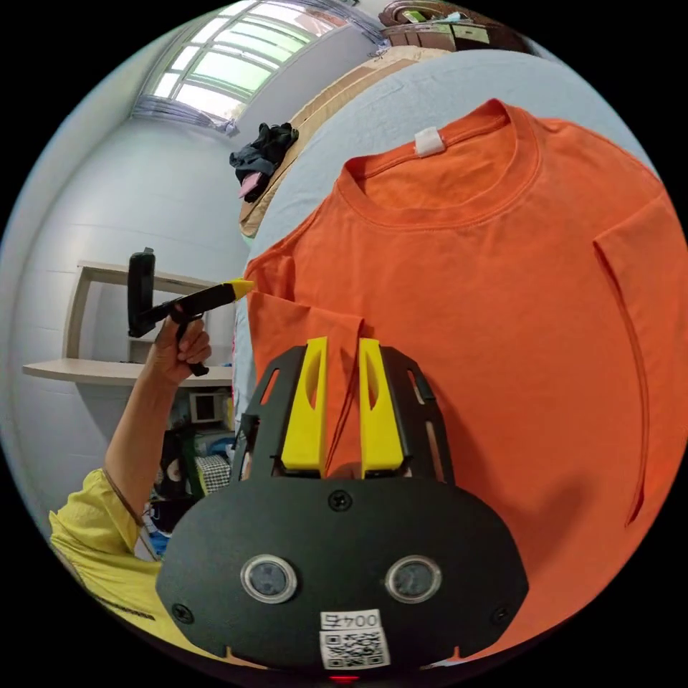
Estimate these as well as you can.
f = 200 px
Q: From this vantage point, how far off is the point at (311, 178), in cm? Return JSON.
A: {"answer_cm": 33.1}
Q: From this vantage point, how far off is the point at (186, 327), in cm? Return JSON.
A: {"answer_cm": 25.3}
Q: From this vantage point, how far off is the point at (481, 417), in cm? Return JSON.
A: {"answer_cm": 13.7}
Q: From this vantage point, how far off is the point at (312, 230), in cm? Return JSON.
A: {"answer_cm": 29.9}
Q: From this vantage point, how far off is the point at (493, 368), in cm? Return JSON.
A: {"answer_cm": 13.4}
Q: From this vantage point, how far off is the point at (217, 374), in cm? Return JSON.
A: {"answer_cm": 135.0}
